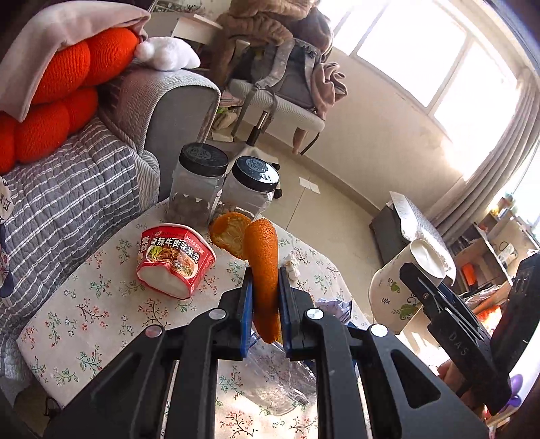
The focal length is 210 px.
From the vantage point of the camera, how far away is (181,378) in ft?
0.14

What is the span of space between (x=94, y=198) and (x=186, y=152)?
17.9cm

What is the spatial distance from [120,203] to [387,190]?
188.1 centimetres

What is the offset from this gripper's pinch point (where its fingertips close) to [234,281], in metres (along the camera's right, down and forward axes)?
(-0.059, 0.074, 0.249)

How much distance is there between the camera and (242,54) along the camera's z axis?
81.6 cm

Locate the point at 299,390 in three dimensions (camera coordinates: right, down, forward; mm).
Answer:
(52, 255, 241)

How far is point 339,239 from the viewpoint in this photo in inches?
46.31

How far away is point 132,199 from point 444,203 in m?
1.98

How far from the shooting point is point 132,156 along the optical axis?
30.5cm

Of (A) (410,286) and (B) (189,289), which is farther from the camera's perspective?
(B) (189,289)

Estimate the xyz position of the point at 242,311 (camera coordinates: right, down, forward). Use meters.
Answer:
(-0.010, 0.036, 0.080)

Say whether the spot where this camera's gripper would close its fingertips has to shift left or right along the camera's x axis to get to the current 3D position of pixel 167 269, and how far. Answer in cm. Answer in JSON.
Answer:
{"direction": "left", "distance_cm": 13.4}

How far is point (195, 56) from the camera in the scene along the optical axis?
0.35 meters

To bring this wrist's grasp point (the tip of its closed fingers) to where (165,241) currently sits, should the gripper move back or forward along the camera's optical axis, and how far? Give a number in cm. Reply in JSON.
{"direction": "forward", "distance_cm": 15.5}

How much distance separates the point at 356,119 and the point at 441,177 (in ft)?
3.10

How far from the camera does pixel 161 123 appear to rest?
1.051 ft

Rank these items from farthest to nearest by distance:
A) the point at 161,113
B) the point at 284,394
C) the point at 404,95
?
the point at 404,95
the point at 161,113
the point at 284,394

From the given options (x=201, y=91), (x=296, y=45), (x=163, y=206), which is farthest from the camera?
(x=296, y=45)

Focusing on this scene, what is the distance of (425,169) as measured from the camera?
1.37 meters

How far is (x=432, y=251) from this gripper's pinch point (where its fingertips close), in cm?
17.4

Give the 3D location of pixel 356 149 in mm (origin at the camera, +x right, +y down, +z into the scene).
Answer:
(755, -617, 1547)

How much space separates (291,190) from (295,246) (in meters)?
0.86

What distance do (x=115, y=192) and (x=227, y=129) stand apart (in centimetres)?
148.3

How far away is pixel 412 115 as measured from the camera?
1.20 meters

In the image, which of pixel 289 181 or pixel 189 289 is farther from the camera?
pixel 289 181

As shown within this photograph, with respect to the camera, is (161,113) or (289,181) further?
(289,181)

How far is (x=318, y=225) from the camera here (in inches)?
46.60
